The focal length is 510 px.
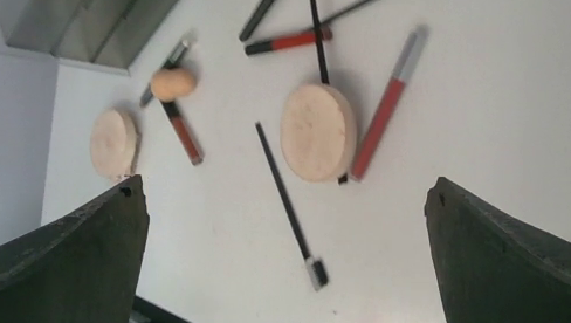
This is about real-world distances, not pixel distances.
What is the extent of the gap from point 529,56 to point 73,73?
0.67 metres

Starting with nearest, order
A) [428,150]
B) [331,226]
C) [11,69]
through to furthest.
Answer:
1. [428,150]
2. [331,226]
3. [11,69]

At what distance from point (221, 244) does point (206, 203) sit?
50mm

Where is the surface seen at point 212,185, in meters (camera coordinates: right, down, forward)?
(-0.081, 0.026, 0.562)

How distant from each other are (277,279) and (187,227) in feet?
0.47

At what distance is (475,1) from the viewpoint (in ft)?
1.23

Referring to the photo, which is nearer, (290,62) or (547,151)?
(547,151)

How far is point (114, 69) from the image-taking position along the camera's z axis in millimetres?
669

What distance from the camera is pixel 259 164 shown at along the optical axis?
0.52 m

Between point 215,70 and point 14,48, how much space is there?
9.18 inches

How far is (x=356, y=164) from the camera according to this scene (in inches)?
16.87

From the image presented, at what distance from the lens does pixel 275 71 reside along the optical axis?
50.6cm

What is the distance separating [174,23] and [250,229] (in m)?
0.28

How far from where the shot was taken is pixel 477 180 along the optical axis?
37.1 cm

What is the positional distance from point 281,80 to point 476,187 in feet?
0.72

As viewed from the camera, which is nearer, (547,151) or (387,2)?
(547,151)

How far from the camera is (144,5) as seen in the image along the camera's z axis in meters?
0.59

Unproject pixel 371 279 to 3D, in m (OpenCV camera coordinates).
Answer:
(0.072, 0.098, 0.428)

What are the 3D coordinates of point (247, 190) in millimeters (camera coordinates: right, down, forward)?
(-39, 29, 527)

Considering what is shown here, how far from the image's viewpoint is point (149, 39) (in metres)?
0.65

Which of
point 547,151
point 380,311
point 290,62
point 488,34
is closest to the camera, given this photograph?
point 547,151

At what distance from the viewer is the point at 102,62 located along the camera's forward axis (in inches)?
25.49
